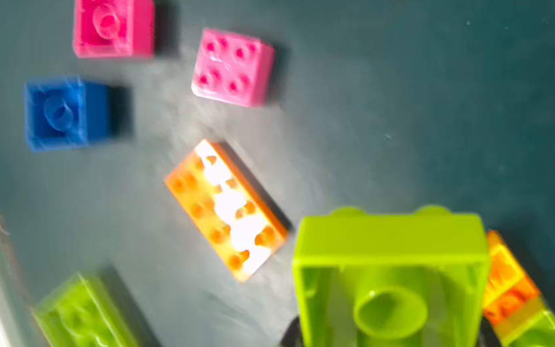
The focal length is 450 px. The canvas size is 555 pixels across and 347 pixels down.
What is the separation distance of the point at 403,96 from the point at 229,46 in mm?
96

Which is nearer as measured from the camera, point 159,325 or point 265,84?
point 265,84

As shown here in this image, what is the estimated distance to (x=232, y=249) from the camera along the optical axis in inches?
10.14

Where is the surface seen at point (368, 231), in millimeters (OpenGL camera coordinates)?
(17, -9, -80)

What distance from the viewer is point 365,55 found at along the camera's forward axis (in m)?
0.236

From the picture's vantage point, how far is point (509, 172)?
8.58 inches

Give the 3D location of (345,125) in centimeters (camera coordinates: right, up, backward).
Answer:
(3.8, 2.5, -24.3)

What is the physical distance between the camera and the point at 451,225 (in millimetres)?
78

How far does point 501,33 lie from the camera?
0.213 meters

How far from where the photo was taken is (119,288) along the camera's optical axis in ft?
0.954

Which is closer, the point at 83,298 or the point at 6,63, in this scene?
the point at 83,298

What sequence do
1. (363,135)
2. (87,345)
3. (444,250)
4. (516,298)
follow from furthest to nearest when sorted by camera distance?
(87,345), (363,135), (516,298), (444,250)

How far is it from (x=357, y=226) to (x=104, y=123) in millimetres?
228

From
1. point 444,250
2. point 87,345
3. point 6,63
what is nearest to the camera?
point 444,250

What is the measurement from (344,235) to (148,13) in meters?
0.220

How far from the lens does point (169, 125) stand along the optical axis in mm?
274

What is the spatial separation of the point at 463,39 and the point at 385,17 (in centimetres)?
4.4

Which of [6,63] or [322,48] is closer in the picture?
[322,48]

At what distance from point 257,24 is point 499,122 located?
143mm

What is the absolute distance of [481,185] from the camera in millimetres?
223

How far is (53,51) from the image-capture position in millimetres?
294

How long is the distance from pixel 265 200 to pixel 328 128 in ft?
0.166

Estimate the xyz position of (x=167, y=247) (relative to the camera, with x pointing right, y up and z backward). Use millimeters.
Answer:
(-57, -35, -280)
